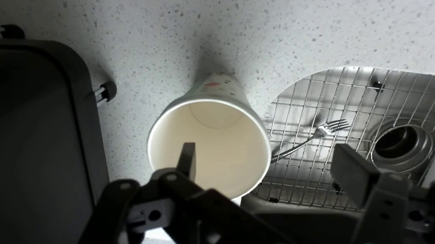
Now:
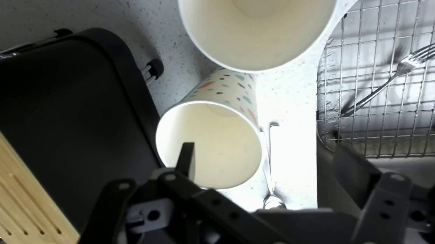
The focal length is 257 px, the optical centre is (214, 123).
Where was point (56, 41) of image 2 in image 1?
[6, 46]
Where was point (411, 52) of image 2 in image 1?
[327, 121]
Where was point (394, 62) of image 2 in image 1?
[314, 126]
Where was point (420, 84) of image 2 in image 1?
[328, 148]
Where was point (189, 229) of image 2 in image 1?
on the gripper
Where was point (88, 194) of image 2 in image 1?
[11, 223]
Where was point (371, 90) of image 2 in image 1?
[293, 145]
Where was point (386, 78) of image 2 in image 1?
[306, 137]
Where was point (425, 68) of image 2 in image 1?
[334, 136]
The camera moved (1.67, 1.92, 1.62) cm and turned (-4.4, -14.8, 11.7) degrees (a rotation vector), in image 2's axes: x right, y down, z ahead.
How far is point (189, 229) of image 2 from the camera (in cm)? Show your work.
In image 1: it moves with the camera, so can't triangulate
Estimated depth ≈ 9.7 cm
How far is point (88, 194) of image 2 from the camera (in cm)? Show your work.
In image 1: (11, 223)
Lens distortion: small
Corrected for the turn = (11, 223) rotated by (4.4, 14.8, -11.7) degrees = (123, 216)
Parallax in x = 123 - 88 = 35 px
Pixels from centre = 123 - 214 = -91 px
Depth = (focal length * move right - pixels from centre * move ahead) / parallax = (257 * 1.67 - (-91) * 1.62) / 35 = (429.19 - (-147.42)) / 35 = 576.61 / 35 = 16.5 cm
